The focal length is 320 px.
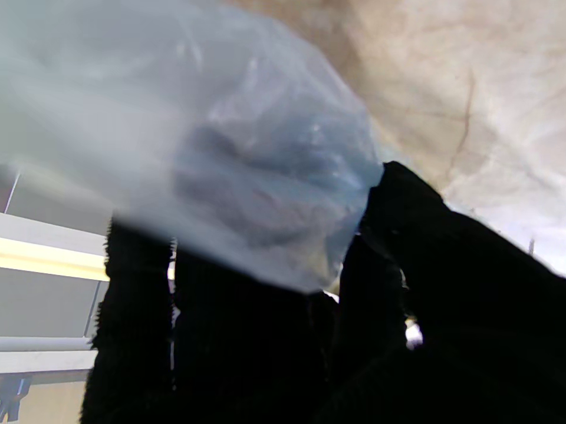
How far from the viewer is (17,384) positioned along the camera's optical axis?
411 mm

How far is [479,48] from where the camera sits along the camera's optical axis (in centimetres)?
10.1

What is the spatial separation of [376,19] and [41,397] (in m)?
0.59

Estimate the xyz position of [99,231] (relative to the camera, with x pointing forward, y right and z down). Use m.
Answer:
(0.515, -0.300, 0.032)

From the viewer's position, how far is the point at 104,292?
19.94 inches

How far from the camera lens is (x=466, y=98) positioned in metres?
0.12

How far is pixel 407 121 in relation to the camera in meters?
0.15

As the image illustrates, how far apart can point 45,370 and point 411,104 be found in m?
0.56

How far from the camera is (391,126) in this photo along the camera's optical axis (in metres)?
0.15

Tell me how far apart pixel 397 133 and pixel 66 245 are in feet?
1.66

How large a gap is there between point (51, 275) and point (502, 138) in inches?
21.57

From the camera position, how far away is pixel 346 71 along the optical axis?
122mm

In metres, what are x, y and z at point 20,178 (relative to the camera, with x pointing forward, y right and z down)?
(0.435, -0.369, -0.048)

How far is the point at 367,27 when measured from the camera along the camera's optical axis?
101 millimetres

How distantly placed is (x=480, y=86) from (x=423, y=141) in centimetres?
4.4

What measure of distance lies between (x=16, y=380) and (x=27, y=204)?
0.24 meters

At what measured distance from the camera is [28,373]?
1.385ft

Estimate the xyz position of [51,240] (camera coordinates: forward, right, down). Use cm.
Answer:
(45.9, -34.1, 4.2)
